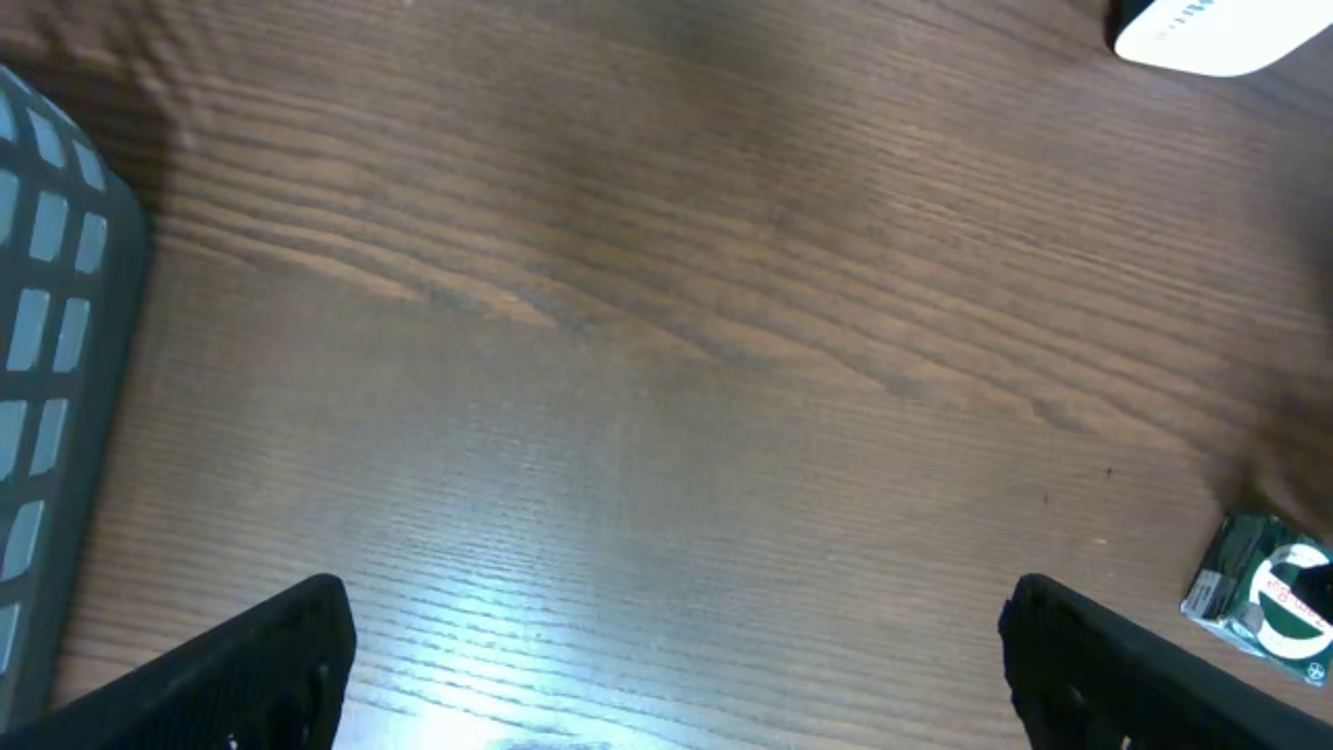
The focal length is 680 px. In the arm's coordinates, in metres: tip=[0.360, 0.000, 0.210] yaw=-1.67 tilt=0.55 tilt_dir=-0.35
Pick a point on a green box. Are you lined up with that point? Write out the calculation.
Green box: at (1242, 603)
Spot straight below the gripper: (594, 484)
Offset right in the picture ≈ 0.318 m
Offset up in the picture ≈ -0.058 m
Picture right, in the arm's axes = (cos(yaw), sin(yaw)) = (cos(-1.67), sin(-1.67)) = (-0.099, -0.995)
Picture up, in the arm's axes = (-sin(yaw), cos(yaw)) = (0.995, -0.099)
Move = offset right × picture right + offset up × picture up = 0.318 × (-0.099, -0.995) + (-0.058) × (0.995, -0.099) = (-0.089, -0.311) m
Target = tip + move = (0.360, 0.000) + (-0.089, -0.311) = (0.271, -0.311) m
Length of the move = √((-0.089)² + (-0.311)²) = 0.323 m
Lined up (within 0.02 m)? 0.323 ≥ 0.02, so no
